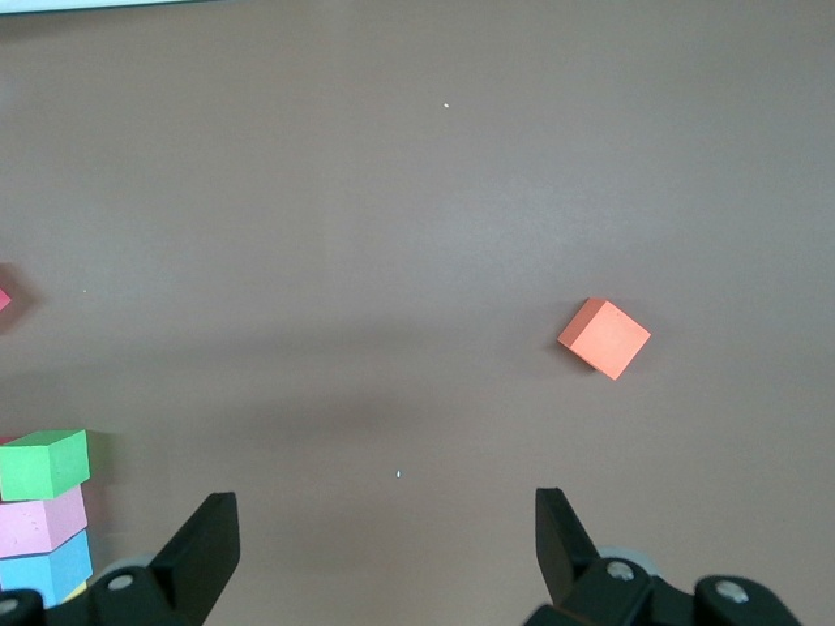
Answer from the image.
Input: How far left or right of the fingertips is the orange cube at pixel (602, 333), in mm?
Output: right by 203 mm
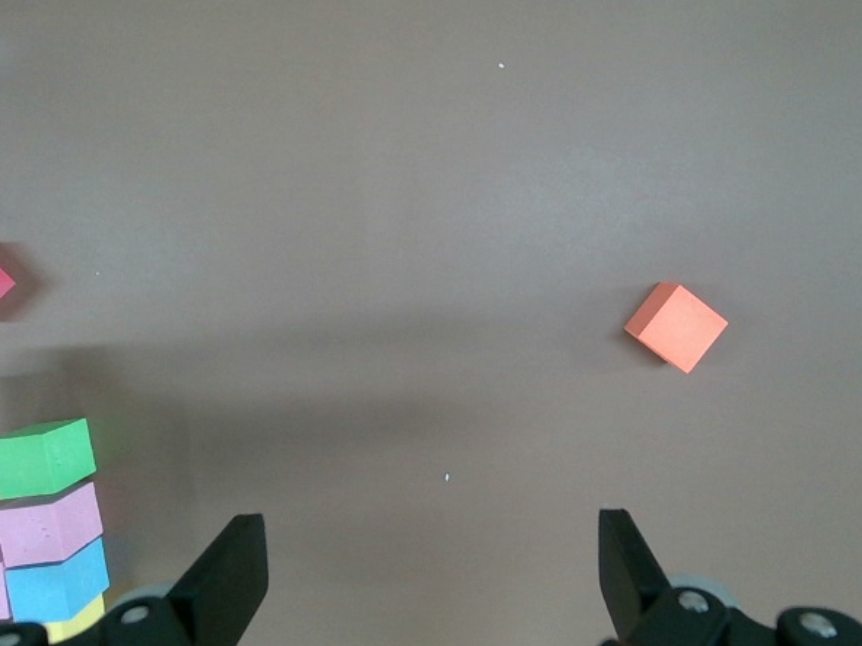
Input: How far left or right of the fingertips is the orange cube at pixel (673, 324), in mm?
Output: right by 204 mm
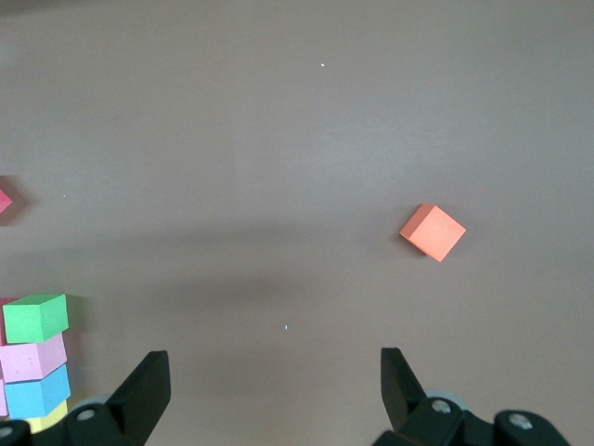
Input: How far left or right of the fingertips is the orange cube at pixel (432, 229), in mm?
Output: right by 210 mm
